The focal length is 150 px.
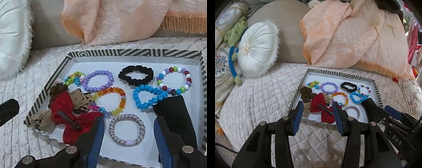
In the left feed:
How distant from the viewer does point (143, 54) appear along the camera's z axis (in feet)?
1.032

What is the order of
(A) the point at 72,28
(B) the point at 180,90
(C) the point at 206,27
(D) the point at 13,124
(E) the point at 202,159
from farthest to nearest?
(A) the point at 72,28 → (D) the point at 13,124 → (C) the point at 206,27 → (B) the point at 180,90 → (E) the point at 202,159

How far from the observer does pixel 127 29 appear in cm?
38.2

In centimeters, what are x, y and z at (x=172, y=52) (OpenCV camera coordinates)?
(13.8, -6.4, 27.9)

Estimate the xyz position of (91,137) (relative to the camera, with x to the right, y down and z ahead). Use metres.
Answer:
(-0.008, 0.034, 0.093)

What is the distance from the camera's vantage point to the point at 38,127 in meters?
0.278

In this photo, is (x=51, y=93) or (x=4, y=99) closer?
(x=51, y=93)

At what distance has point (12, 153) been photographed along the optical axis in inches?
11.12

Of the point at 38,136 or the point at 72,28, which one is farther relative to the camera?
the point at 72,28

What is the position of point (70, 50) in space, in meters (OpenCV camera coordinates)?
(-0.116, -0.113, 0.508)

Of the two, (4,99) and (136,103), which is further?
(4,99)

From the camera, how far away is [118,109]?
263mm

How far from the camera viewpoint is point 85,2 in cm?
37.0

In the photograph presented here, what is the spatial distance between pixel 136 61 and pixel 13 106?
0.267 metres

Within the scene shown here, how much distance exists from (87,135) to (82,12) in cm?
39.0

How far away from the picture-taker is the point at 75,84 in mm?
356

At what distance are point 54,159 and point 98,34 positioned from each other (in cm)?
41.5

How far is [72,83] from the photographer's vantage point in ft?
1.191

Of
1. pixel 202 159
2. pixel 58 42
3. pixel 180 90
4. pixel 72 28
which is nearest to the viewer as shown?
pixel 202 159

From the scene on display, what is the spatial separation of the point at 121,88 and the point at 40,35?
1.569 feet

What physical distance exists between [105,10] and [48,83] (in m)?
0.250

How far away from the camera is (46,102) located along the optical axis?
33.8 centimetres

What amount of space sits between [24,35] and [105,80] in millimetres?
355
